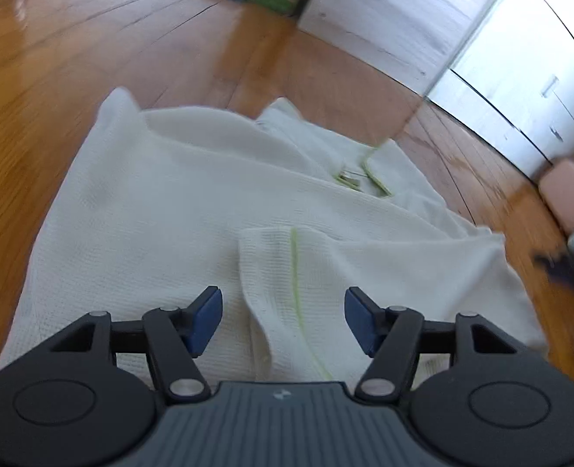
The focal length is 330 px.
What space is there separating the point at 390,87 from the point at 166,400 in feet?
2.736

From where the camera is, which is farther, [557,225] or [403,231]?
[557,225]

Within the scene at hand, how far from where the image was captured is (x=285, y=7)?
2.568ft

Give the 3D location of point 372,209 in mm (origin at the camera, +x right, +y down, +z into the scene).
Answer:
(76, -21, 284)

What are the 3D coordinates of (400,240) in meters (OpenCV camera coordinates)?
(0.102, 0.006, 0.281)

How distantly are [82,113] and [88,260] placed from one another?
16.8cm

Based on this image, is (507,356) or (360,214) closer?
(507,356)

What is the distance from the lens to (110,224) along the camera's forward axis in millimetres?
176

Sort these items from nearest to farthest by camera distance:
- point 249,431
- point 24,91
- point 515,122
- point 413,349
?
point 249,431
point 413,349
point 24,91
point 515,122

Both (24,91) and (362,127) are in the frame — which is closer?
(24,91)

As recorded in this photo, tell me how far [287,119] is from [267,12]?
2.019 feet

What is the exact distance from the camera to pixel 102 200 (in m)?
0.182

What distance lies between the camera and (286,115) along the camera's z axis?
35.4cm

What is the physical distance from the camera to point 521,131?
35.89 inches

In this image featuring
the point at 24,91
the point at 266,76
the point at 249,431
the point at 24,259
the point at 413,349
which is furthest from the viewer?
the point at 266,76

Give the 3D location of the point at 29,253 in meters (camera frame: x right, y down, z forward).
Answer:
(-0.156, 0.013, 0.152)

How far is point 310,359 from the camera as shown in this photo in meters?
0.164

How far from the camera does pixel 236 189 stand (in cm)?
23.7

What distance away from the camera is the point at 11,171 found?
175 millimetres

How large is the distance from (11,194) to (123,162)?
0.294 ft

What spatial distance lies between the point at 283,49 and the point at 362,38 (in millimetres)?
353

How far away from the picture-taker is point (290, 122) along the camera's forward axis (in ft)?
1.136

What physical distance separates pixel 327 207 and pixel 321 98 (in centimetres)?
28.5
